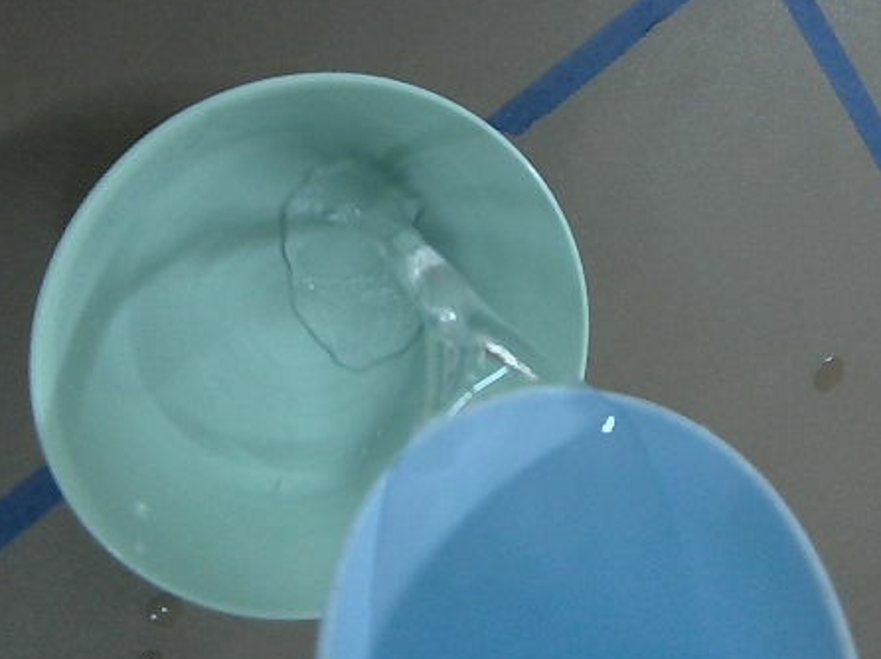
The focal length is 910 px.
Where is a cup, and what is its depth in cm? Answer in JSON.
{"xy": [218, 429], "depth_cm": 23.0}
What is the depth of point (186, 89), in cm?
22.6
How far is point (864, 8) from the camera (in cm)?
29.0
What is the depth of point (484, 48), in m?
0.25
